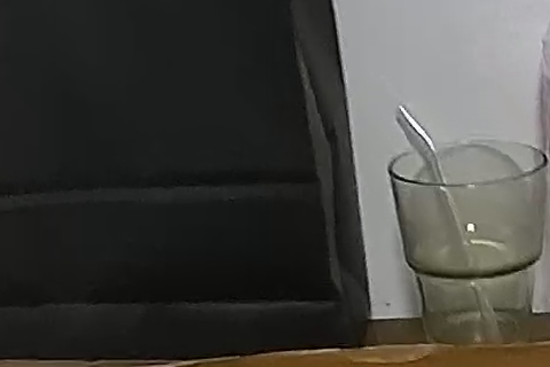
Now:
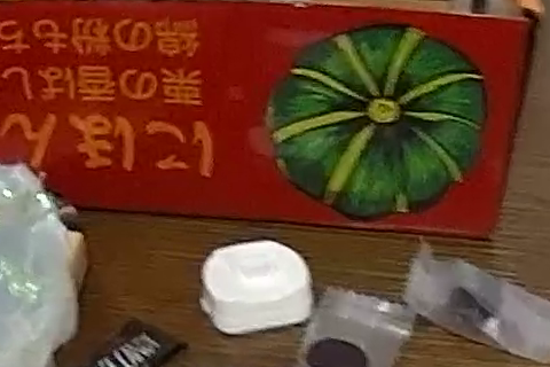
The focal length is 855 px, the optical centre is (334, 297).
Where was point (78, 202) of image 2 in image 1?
out of view
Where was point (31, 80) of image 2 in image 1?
out of view
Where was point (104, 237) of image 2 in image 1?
out of view
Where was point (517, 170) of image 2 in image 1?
out of view
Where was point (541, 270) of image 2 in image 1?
out of view
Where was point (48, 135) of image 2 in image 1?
out of view
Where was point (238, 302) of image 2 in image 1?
out of view
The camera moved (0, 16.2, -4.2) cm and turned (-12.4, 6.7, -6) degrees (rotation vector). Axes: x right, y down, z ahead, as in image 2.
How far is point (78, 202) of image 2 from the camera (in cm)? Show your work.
In image 1: out of view, so can't triangulate
Depth by eye ~ 25.5 cm
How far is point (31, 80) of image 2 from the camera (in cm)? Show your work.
In image 1: out of view, so can't triangulate
Depth by eye ~ 22.9 cm
